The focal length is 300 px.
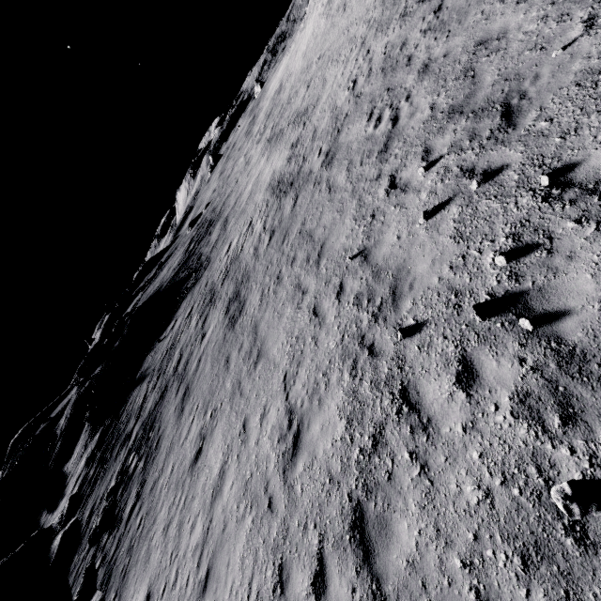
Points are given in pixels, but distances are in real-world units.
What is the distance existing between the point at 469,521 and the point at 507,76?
8.40 metres

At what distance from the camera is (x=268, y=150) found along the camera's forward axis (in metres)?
29.6

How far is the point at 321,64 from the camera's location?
2447 cm

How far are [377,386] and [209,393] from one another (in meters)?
9.00

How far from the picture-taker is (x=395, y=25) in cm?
1348

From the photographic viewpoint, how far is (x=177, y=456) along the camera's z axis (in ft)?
40.8

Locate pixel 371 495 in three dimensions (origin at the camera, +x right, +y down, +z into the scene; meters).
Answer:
(1.15, 3.16, 4.88)

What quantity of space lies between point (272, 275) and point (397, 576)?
10337 mm

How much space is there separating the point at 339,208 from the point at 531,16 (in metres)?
6.17

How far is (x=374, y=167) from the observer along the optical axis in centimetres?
964

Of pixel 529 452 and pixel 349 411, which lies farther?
pixel 349 411

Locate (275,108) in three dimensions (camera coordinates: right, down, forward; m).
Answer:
(-3.45, -26.62, 41.66)

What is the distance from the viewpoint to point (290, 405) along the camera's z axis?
7.74 meters

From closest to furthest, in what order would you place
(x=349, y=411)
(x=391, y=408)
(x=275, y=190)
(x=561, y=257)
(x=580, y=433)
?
(x=580, y=433)
(x=561, y=257)
(x=391, y=408)
(x=349, y=411)
(x=275, y=190)

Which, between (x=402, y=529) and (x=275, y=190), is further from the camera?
(x=275, y=190)

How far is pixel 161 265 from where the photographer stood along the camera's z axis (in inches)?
2753

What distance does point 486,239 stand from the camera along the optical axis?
5.20 meters

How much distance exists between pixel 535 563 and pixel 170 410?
15.9 meters

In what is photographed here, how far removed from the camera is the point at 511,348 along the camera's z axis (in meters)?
4.15

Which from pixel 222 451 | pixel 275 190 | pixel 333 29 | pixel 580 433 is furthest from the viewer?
pixel 333 29

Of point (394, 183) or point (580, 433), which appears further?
point (394, 183)

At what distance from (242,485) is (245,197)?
24.8 meters

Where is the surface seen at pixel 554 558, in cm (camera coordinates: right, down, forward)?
(255, 258, 301)
